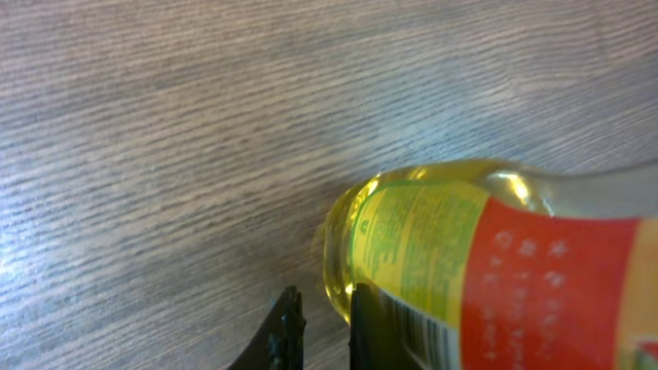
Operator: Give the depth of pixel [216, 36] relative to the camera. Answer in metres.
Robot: It's 0.123 metres away.
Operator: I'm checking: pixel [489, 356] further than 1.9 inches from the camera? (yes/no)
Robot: Yes
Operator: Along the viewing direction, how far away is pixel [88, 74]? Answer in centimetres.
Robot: Roughly 10.9 centimetres from the viewpoint.
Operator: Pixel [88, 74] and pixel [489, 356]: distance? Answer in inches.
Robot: 5.5 inches
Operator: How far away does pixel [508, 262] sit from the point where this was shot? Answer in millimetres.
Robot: It's about 70 millimetres away.
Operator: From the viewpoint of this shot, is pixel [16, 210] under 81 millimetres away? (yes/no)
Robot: No
